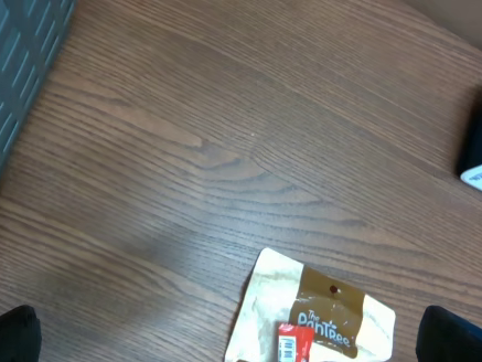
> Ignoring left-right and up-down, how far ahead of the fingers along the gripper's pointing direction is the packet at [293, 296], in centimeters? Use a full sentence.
The fingertips would draw level with the packet at [293, 296] after a forward move of 18.2 cm.
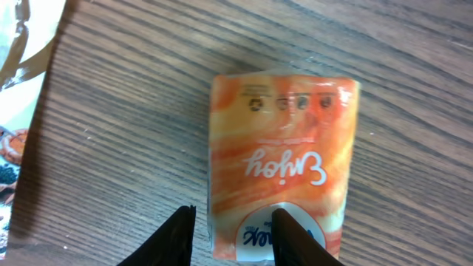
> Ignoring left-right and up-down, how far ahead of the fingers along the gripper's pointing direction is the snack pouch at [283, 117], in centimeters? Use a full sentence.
The fingertips would draw level with the snack pouch at [283, 117] after a forward move of 0.8 cm.
